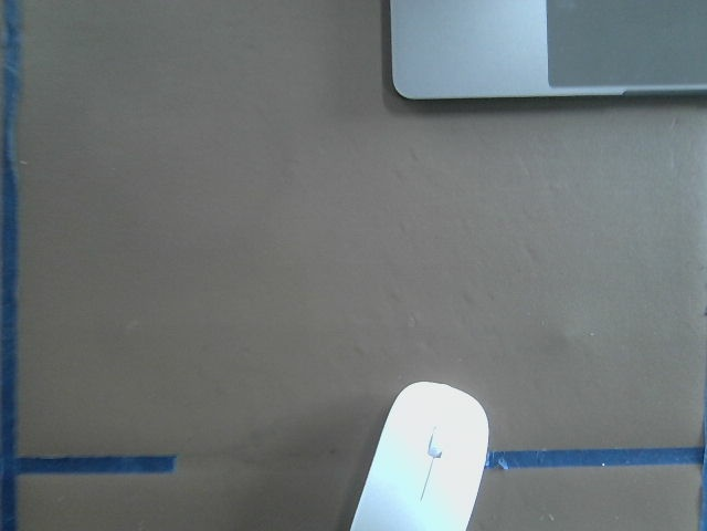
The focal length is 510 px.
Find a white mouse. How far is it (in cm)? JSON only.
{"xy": [428, 464], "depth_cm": 25.5}
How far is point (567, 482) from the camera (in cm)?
28.5
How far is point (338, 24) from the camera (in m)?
0.276
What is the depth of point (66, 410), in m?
0.274
